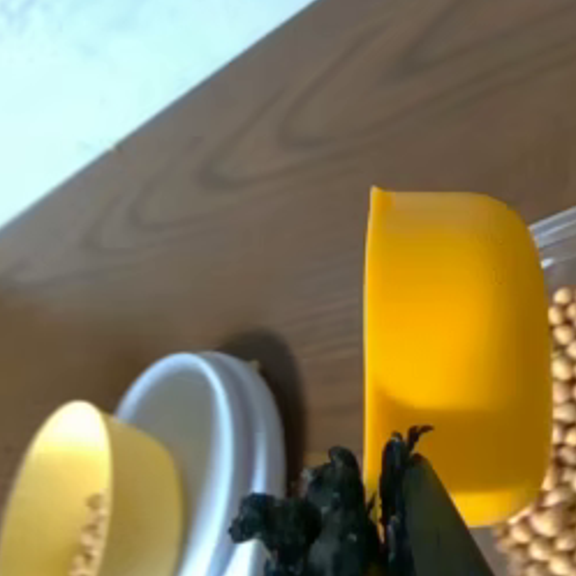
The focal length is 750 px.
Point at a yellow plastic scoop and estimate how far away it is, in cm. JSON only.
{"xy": [454, 276], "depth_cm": 12.6}
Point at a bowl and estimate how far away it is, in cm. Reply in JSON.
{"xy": [77, 433], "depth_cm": 39.6}
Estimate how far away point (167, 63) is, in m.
0.615
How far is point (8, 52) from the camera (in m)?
0.621
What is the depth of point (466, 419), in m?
0.119
